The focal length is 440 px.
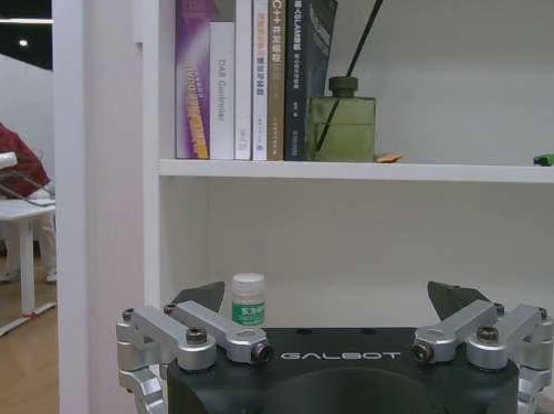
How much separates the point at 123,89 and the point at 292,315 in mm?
479

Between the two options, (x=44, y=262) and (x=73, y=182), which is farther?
(x=44, y=262)

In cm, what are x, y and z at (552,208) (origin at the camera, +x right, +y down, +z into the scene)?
(46.3, 0.2, 70.1)

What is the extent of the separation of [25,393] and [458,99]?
7.510 feet

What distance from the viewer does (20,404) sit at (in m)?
2.03

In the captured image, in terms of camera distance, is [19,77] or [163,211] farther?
[19,77]

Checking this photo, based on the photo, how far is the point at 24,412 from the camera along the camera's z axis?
1975 mm

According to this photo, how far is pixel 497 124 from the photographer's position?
2.275 ft

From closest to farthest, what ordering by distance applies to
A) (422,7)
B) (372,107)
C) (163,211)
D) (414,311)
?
1. (163,211)
2. (372,107)
3. (422,7)
4. (414,311)

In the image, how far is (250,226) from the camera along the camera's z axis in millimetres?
743

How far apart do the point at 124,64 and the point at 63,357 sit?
0.52 m

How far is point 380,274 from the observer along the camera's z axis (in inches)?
28.90

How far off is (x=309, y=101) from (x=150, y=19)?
208 mm

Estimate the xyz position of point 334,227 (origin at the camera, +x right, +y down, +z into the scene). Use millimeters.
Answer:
(98, 35, 732)

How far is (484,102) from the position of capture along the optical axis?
69.1cm

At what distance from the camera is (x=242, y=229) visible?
74.5cm

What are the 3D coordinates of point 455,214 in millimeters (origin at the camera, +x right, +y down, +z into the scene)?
(299, 13, 714)

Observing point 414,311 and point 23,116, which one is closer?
point 414,311

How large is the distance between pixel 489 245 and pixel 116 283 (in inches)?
25.34

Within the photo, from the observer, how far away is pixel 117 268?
779mm

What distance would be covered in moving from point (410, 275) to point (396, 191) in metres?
0.14

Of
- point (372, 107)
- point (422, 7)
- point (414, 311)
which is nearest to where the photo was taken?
point (372, 107)

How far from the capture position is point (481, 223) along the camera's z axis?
0.71m
